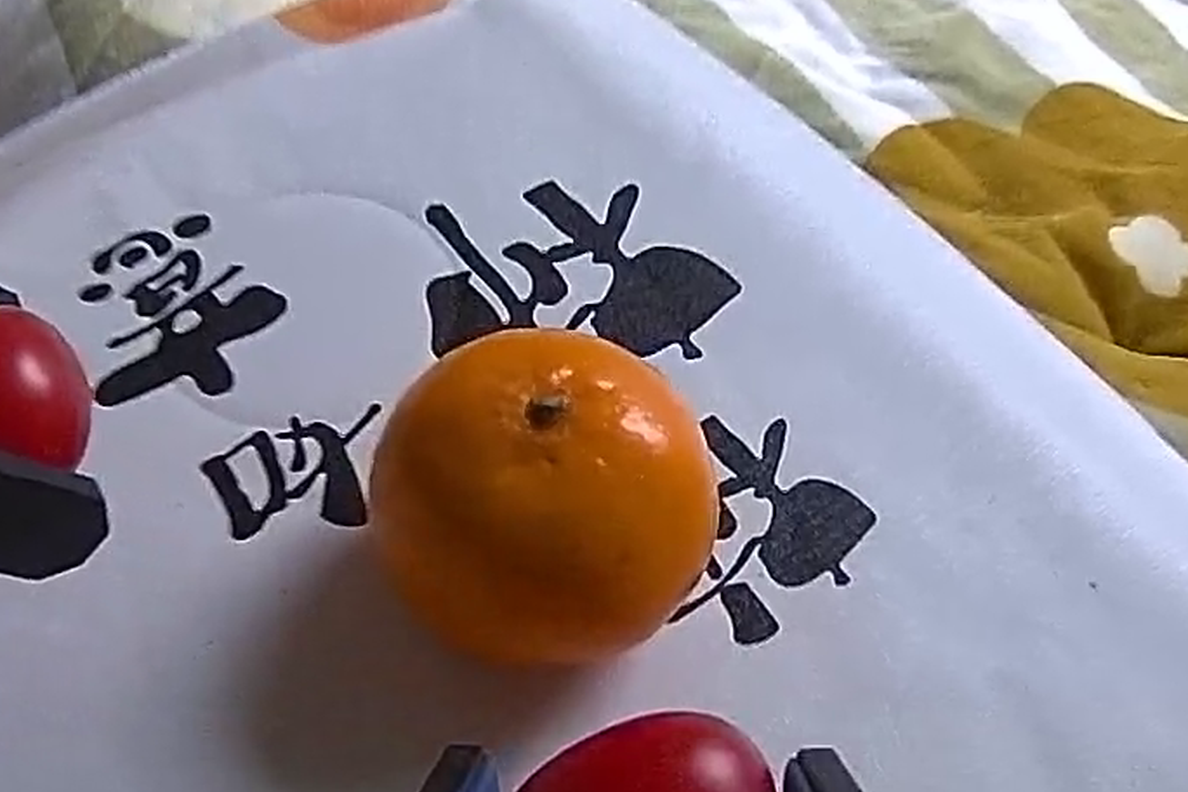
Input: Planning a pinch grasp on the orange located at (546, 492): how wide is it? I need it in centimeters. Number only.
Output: 6.1
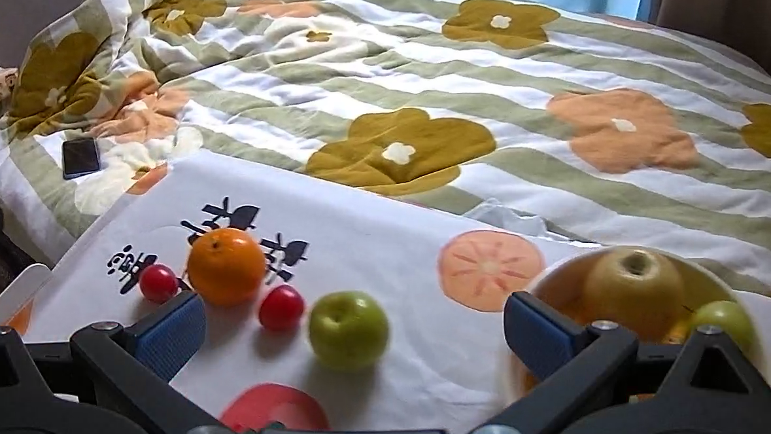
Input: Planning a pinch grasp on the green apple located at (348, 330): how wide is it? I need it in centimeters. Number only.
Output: 5.2
